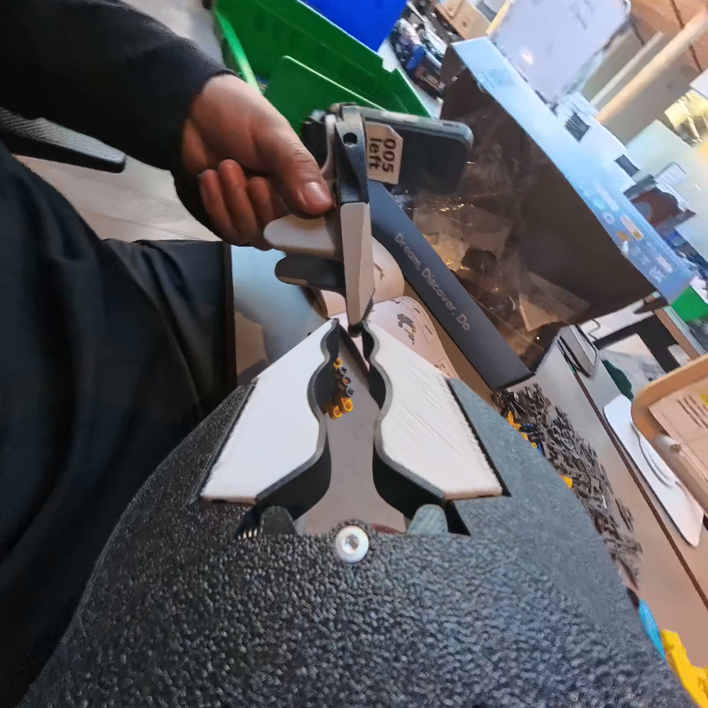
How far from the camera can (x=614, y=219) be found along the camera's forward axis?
264 mm

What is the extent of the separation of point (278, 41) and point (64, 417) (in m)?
0.571

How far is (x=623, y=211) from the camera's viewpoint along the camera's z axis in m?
0.271

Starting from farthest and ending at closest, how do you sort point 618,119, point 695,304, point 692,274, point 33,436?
point 618,119 → point 695,304 → point 692,274 → point 33,436

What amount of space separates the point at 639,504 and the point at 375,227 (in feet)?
1.808

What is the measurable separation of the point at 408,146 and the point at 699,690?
1.826 feet

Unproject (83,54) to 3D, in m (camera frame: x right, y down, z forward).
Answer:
(-0.160, -0.177, 0.176)

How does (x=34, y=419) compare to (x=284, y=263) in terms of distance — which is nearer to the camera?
(x=34, y=419)

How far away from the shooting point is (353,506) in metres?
0.216

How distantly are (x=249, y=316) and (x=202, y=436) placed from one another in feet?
0.611

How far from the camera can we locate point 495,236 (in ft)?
1.303

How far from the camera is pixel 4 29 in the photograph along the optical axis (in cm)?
17.2

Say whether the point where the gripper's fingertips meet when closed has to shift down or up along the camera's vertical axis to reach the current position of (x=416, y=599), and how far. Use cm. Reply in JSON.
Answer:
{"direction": "down", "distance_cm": 5.1}

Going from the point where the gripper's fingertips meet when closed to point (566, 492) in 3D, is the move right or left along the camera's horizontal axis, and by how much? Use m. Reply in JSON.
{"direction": "right", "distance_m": 0.047}

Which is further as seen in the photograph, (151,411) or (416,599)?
(151,411)

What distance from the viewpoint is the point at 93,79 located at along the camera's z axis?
0.181 m

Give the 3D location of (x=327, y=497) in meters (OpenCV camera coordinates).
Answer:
(-0.019, 0.101, 0.210)

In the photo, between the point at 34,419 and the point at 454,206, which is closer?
the point at 34,419

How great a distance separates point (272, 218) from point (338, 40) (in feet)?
1.549

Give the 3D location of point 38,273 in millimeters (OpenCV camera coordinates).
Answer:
(-132, -34, 124)

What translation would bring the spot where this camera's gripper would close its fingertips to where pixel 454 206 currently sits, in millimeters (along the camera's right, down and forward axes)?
(129, -175, 227)

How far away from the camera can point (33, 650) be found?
0.104 meters

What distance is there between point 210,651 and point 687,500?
2.583ft

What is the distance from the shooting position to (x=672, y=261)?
265 mm

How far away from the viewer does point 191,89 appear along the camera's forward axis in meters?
0.182

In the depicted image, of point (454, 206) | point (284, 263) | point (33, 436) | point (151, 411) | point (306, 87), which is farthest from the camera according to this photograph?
point (454, 206)

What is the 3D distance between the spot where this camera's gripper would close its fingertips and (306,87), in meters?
0.319
